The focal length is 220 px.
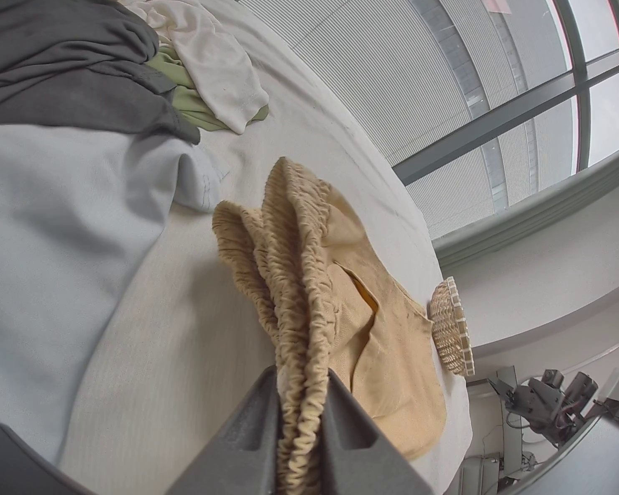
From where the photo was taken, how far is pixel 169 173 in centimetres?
10.8

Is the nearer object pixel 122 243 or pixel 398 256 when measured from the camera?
pixel 122 243

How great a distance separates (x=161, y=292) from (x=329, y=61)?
1242 millimetres

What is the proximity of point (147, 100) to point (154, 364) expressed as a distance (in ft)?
0.526

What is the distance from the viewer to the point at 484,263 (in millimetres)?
1657

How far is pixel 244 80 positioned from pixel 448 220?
1787 mm

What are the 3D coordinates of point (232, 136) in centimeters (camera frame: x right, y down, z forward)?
(-7.9, -11.7, 20.5)

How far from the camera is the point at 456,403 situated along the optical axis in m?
0.496

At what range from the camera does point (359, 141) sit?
0.703 metres

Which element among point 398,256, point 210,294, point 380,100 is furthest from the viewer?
point 380,100

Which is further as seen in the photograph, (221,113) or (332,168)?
(332,168)

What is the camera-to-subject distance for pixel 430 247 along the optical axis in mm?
1122

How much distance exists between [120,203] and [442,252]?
2015mm

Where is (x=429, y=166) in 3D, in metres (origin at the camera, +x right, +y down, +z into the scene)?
(0.754, -0.507, 1.224)

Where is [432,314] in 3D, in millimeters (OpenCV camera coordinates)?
(310, 164, 493)

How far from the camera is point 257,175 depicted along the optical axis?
0.686 feet

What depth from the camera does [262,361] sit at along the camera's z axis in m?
0.135

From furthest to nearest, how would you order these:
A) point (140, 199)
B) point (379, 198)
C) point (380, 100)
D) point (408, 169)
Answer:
point (408, 169) → point (380, 100) → point (379, 198) → point (140, 199)

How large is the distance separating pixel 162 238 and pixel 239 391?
0.106m

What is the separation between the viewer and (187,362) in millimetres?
99

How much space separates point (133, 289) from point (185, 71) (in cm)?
20.4

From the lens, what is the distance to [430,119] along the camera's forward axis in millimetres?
1105

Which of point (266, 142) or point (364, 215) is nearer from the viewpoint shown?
point (266, 142)
